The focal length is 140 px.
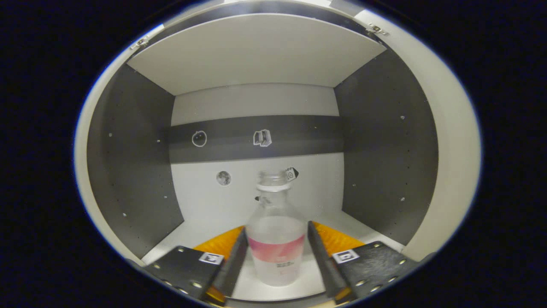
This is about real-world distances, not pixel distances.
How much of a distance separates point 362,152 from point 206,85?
1.583 ft

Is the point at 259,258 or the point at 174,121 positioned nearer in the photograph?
the point at 259,258

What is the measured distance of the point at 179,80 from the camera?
0.253 m

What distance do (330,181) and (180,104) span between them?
0.539m

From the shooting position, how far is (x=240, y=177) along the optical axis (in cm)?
35.4

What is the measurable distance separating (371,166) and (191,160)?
47.2cm

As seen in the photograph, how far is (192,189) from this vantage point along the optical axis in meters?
0.340

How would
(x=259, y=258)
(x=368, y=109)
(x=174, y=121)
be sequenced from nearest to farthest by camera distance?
(x=259, y=258) → (x=368, y=109) → (x=174, y=121)

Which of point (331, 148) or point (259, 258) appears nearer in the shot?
point (259, 258)

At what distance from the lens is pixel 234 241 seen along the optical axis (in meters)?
0.107

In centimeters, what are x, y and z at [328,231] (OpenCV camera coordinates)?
(5.8, 9.0, 11.6)

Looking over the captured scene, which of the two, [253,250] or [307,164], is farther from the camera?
[307,164]

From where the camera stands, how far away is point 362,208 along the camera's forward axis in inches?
11.39

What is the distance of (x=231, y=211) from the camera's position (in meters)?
0.355

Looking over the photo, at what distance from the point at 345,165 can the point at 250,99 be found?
0.356 metres

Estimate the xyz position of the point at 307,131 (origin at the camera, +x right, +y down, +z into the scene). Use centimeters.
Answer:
(9.5, -7.6, 36.9)

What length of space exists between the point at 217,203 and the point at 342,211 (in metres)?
0.399

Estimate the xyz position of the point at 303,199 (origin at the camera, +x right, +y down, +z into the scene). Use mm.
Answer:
(88, 143, 376)

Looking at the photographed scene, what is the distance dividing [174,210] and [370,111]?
61.2 cm

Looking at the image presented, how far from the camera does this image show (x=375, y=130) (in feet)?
0.787

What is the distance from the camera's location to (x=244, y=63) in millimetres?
249

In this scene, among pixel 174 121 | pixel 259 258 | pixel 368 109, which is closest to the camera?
pixel 259 258

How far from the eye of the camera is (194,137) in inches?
13.20
